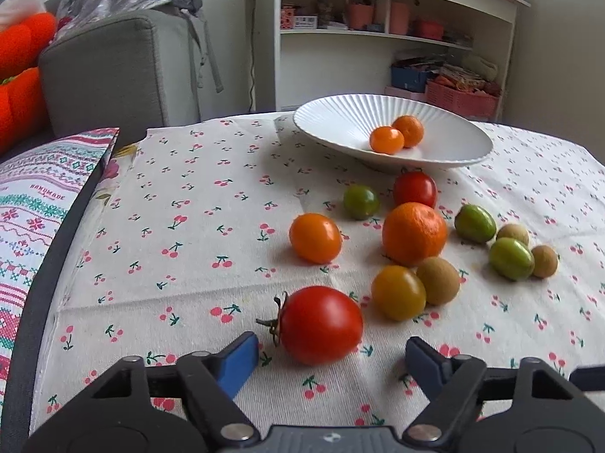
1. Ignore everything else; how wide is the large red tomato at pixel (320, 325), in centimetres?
3.9cm
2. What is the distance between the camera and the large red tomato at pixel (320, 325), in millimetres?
136mm
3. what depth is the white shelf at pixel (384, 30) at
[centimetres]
96.4cm
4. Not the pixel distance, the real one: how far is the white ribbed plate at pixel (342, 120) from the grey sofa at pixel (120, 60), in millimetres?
305mm
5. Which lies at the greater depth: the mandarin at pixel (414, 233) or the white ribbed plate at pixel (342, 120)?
the white ribbed plate
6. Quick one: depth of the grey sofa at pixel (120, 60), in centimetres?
27.3cm
